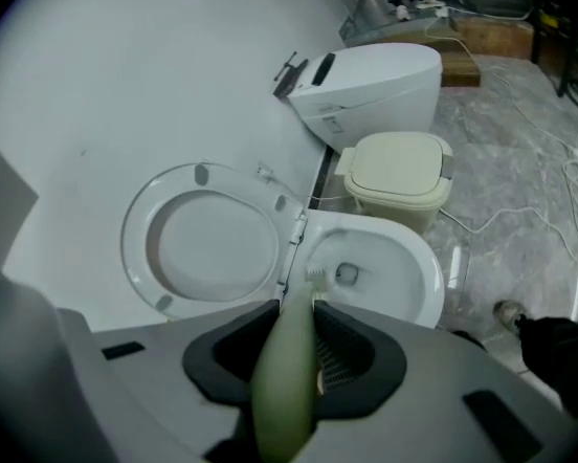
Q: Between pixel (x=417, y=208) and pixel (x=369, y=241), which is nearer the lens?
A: pixel (x=417, y=208)
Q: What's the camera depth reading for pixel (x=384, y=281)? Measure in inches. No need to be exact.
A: 16 in
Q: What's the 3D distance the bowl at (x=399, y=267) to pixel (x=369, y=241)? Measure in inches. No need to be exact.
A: 4 in
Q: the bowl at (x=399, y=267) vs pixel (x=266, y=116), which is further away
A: pixel (x=266, y=116)
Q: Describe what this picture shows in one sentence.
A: A gripper holds a green-handled tool with pale bristles over an open white toilet, with a cream lidded bin and another white toilet nearby on a grey floor.
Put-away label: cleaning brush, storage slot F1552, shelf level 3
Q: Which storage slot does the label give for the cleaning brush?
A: Slot F1552
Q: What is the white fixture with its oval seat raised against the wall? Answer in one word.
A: Toilet
